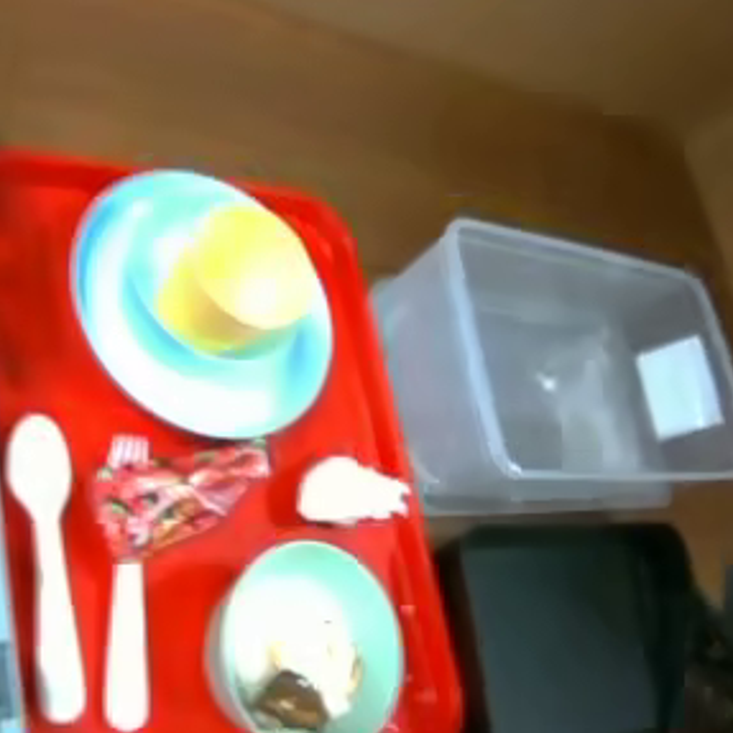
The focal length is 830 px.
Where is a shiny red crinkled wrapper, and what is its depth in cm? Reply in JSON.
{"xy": [164, 499], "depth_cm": 48.2}
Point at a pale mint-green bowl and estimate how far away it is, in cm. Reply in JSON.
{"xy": [317, 563], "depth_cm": 50.8}
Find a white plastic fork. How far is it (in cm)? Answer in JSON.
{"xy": [131, 450], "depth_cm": 48.7}
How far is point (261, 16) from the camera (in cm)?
67.7
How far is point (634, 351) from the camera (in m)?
0.778
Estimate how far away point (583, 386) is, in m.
0.730
